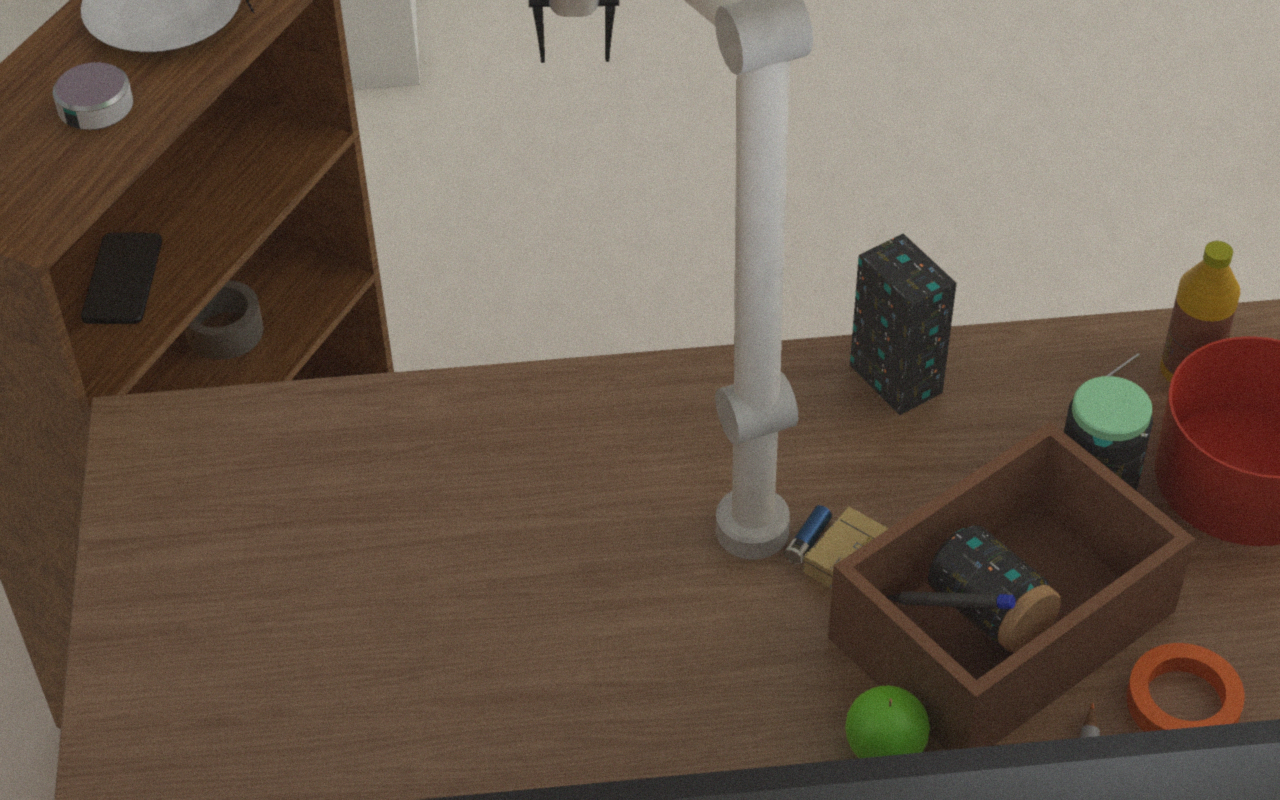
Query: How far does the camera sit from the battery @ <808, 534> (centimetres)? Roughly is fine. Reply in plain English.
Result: Depth: 231 centimetres.
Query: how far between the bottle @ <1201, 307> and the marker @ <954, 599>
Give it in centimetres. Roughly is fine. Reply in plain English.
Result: About 48 centimetres.
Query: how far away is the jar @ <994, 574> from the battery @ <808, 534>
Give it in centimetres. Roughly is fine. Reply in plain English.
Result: That's roughly 24 centimetres.
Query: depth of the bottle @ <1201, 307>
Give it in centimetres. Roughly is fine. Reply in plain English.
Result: 237 centimetres from the camera.
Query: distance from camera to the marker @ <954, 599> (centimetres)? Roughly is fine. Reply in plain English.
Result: Its depth is about 214 centimetres.
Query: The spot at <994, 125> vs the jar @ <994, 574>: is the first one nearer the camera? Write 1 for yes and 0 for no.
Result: 0
